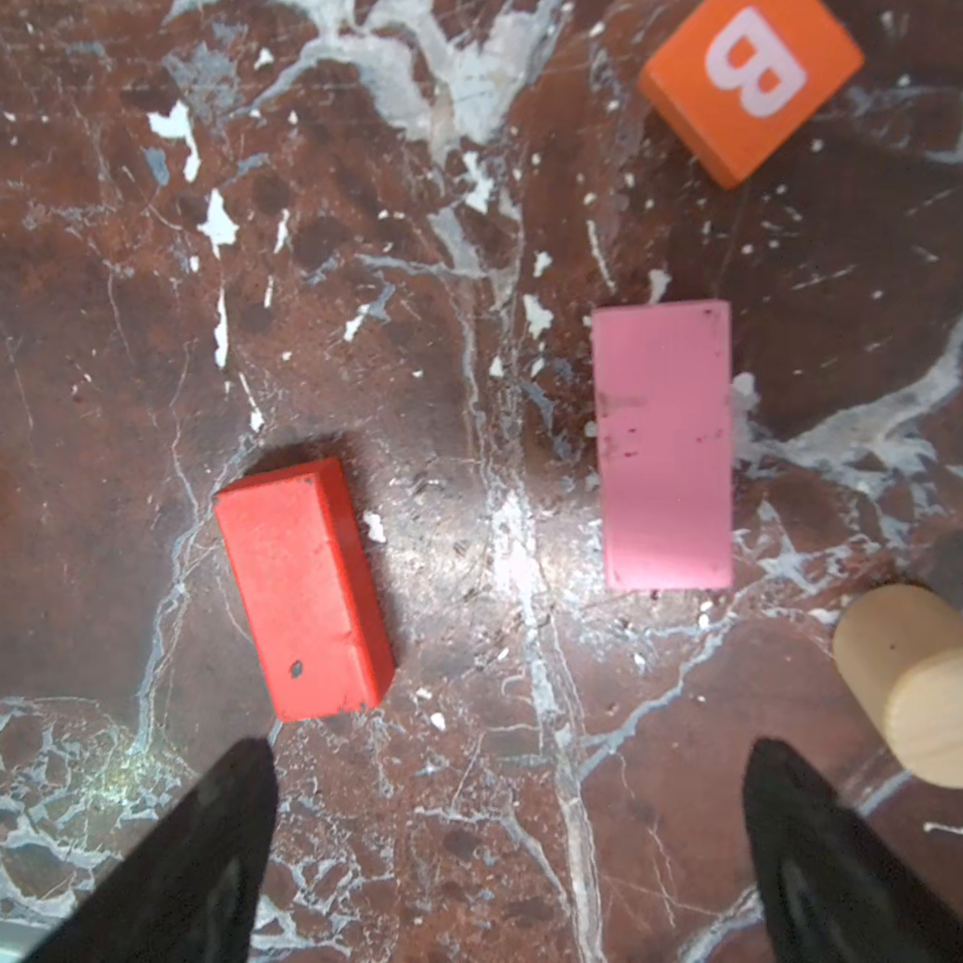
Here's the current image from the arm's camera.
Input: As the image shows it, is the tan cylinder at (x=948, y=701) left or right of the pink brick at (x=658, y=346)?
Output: right
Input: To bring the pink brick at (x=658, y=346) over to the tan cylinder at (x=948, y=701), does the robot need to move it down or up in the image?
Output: down
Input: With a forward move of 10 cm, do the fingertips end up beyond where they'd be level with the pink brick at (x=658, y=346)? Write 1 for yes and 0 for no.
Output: 1
